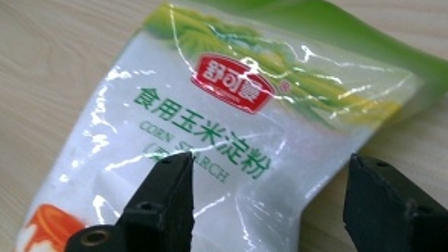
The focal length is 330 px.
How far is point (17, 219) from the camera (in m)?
0.199
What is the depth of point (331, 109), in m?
0.134
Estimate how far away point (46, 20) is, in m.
0.263
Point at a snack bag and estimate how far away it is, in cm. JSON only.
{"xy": [255, 80], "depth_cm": 14.5}
